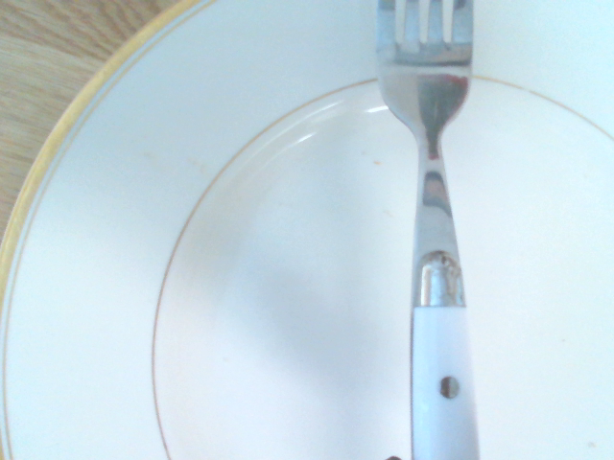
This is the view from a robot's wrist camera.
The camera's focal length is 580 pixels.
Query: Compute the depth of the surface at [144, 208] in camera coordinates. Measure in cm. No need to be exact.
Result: Somewhere near 18 centimetres.
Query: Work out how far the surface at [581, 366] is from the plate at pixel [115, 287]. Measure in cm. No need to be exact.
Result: approx 15 centimetres
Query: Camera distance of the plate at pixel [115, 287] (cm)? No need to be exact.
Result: 17 centimetres or so.
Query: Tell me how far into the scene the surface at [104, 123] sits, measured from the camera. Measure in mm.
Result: The depth is 177 millimetres.
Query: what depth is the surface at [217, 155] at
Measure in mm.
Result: Close to 186 millimetres.
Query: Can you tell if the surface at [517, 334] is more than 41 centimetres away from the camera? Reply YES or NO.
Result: NO
